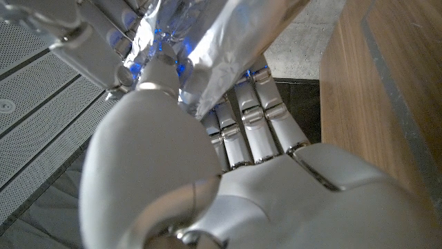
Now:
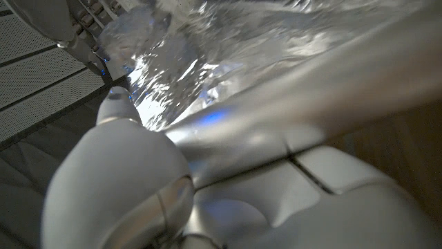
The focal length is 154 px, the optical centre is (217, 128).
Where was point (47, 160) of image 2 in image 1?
hidden
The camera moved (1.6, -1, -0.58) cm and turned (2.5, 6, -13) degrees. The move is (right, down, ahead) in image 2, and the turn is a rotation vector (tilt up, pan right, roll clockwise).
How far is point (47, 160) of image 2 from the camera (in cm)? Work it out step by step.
Match in image 1: hidden, so can't triangulate
Depth ~ 46.1 cm
